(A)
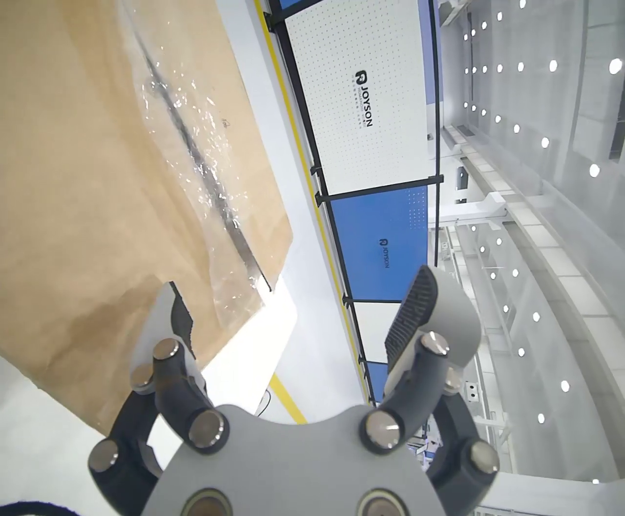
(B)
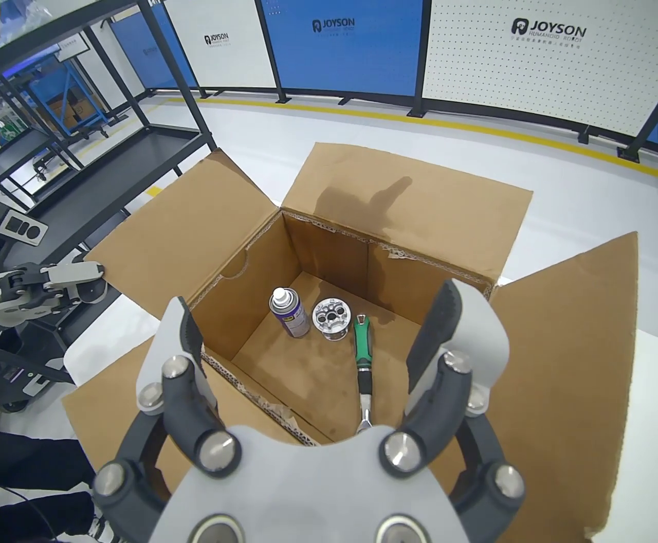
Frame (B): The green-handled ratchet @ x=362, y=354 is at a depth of 36.1 cm.
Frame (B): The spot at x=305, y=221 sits 36.6 cm from the camera.
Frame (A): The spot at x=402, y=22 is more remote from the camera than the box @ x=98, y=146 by 142.8 cm.
